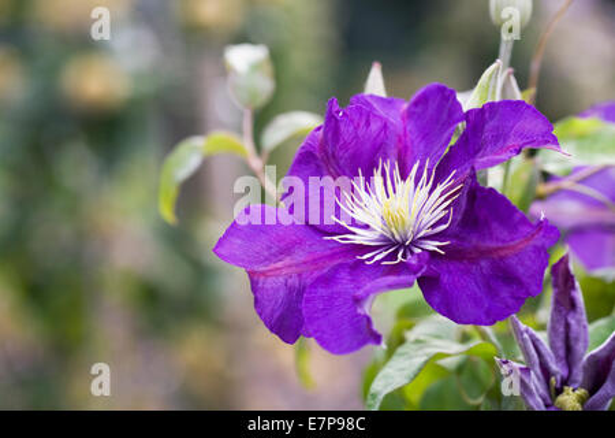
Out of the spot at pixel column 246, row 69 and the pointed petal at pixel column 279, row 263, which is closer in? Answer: The pointed petal at pixel column 279, row 263
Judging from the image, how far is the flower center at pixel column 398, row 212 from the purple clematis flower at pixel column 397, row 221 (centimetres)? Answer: Roughly 0.3 cm
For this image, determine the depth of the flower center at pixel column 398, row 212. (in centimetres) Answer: Roughly 39.8 cm
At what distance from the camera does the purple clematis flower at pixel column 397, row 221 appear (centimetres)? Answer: Roughly 39.8 cm
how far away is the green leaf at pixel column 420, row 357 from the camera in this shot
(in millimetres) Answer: Roughly 403 mm
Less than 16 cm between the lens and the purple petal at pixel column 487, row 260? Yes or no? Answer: No
